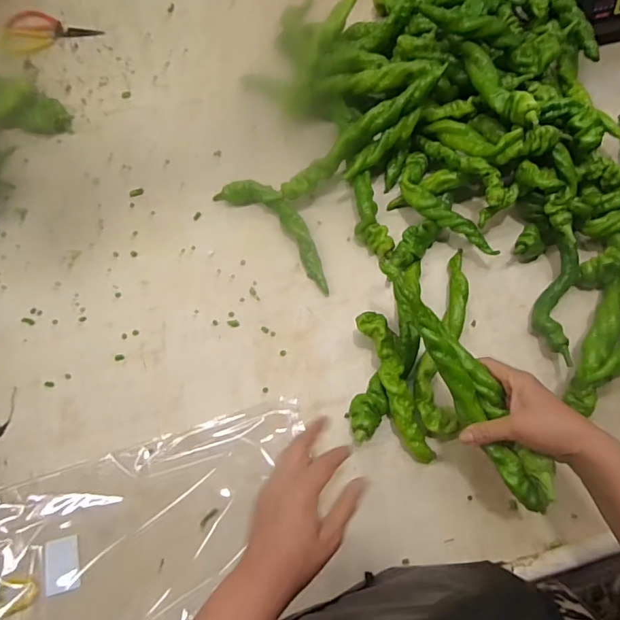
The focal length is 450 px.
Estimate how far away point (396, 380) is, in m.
0.557
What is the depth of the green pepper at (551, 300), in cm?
61.3
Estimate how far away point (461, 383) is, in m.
0.439
